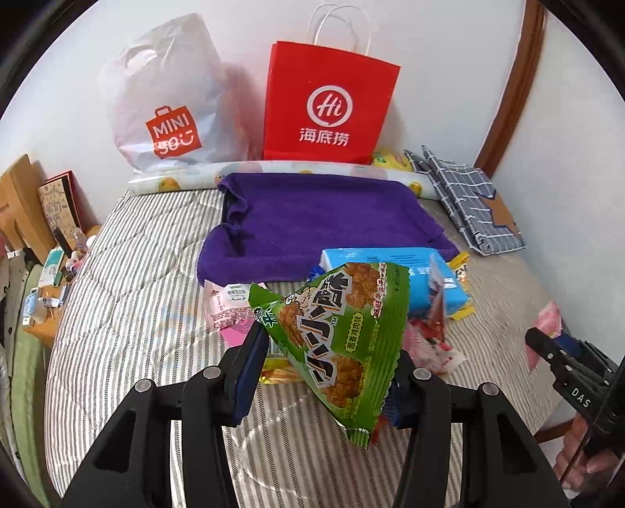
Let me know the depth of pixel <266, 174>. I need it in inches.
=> ~15.1 in
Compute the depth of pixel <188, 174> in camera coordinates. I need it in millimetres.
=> ~349 mm
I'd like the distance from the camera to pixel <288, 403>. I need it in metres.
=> ~0.186 m
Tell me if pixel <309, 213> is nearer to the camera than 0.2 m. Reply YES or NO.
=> NO
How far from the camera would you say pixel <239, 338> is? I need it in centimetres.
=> ~19.4 cm
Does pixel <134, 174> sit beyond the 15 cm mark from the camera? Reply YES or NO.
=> YES
